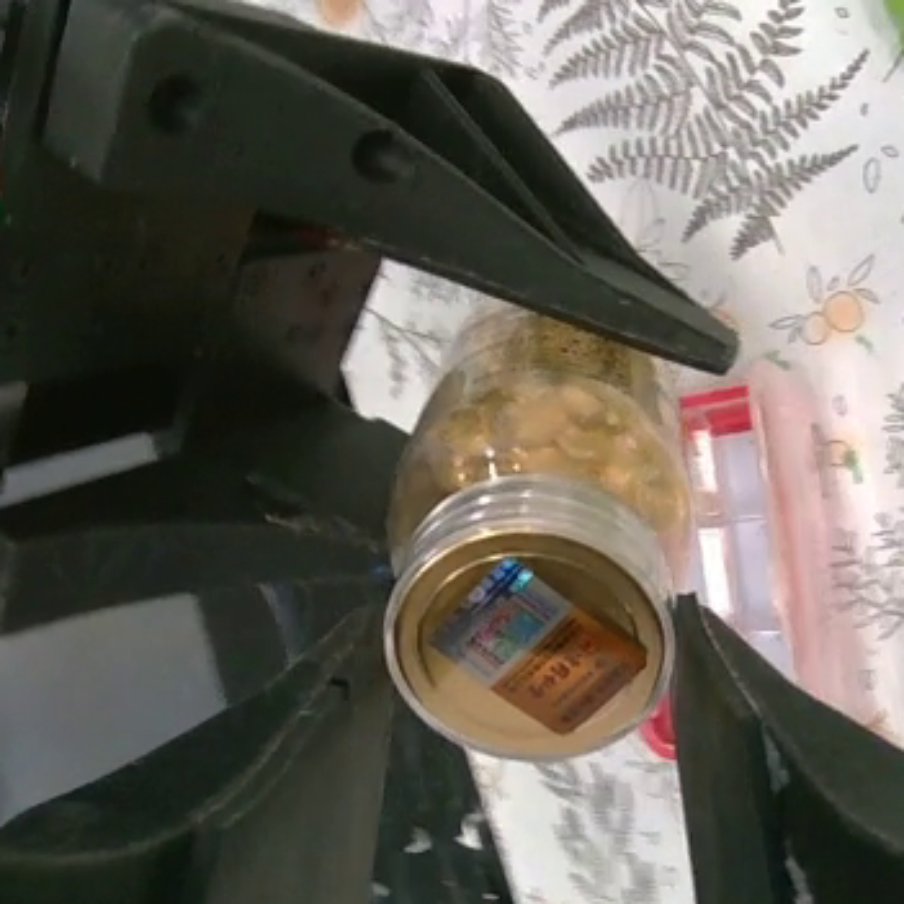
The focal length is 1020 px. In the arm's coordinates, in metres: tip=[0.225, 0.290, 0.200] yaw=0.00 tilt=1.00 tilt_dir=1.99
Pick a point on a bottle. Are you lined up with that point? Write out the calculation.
Bottle: pixel (539, 516)
Where the gripper would land if it went straight down: (535, 625)
Error right in the picture ≈ 0.011 m
Error up in the picture ≈ 0.017 m
Picture right, in the arm's axes = (cos(yaw), sin(yaw)) = (cos(0.00), sin(0.00)) = (1.000, 0.000)
Picture up, in the arm's axes = (-sin(yaw), cos(yaw)) = (0.000, 1.000)
Move = error right * picture right + error up * picture up = 0.011 * (1.000, 0.000) + 0.017 * (0.000, 1.000) = (0.011, 0.017) m
Target = tip + move = (0.225, 0.290) + (0.011, 0.017) = (0.236, 0.307) m
Length of the move = sqrt(0.011^2 + 0.017^2) = 0.02025 m
Lined up (within 0.02 m)? 0.02025 >= 0.02, so no
